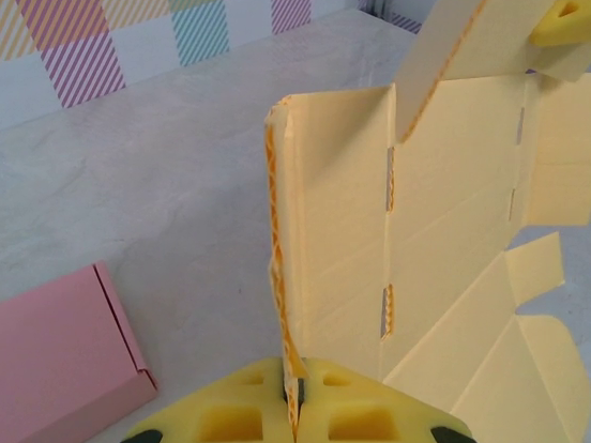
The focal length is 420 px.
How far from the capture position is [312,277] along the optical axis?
95 mm

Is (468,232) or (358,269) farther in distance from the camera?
(468,232)

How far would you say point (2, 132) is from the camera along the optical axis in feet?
1.652

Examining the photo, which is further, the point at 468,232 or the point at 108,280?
the point at 108,280

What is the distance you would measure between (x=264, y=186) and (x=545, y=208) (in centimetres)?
26.7

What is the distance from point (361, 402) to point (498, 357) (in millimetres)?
189

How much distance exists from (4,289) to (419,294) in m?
0.356

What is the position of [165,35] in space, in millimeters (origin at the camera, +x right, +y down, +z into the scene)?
(-181, -258, 581)

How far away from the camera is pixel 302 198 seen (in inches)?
3.45

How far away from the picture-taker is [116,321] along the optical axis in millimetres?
289

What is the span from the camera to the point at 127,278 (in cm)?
36.6

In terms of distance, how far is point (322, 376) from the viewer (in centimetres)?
8.0

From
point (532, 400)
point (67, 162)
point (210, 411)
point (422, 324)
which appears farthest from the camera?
point (67, 162)

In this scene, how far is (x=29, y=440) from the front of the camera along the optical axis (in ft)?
0.791

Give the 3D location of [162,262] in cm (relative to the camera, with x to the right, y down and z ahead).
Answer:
(-12.1, 3.7, 37.9)

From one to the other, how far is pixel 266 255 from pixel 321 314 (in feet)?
0.947

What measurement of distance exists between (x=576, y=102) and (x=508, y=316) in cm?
13.0

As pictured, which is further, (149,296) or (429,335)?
(149,296)

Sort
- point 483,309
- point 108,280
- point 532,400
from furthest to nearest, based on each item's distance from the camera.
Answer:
1. point 108,280
2. point 532,400
3. point 483,309

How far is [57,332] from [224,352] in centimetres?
11.7

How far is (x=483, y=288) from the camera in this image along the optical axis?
0.721ft

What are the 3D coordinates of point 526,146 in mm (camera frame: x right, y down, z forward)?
(130, -43, 237)

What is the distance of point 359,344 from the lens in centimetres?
12.2
